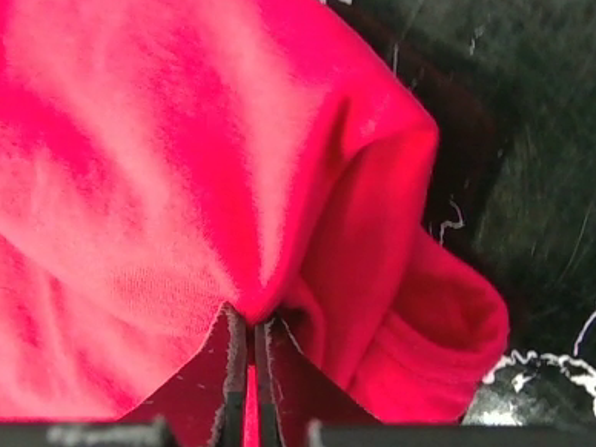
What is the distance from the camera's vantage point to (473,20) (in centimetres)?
14.8

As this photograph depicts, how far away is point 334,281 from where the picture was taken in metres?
0.141

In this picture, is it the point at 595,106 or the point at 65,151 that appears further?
the point at 65,151

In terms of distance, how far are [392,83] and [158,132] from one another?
5.8 cm

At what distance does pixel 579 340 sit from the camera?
0.472ft

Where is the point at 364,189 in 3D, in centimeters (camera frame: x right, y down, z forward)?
(1.5, -0.8, 13.8)

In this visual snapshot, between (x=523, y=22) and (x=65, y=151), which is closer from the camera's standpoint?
(x=523, y=22)

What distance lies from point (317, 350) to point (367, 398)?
22mm

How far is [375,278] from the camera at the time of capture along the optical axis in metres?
0.141

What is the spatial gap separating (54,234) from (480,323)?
0.113 metres

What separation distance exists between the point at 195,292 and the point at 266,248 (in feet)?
0.071

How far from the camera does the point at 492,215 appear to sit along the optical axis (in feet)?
0.495

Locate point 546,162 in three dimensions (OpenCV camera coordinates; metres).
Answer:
(0.057, -0.014, 0.143)

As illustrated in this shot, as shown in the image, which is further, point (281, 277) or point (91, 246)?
point (91, 246)

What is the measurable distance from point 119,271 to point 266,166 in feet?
0.158

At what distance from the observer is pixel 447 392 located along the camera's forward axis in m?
0.146

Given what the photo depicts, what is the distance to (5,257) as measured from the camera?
0.217 meters

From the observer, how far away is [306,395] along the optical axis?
0.290 ft

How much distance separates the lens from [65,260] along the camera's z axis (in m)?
0.160

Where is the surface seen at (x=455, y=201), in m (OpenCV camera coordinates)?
(0.040, -0.005, 0.155)

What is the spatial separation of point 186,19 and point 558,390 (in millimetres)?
131
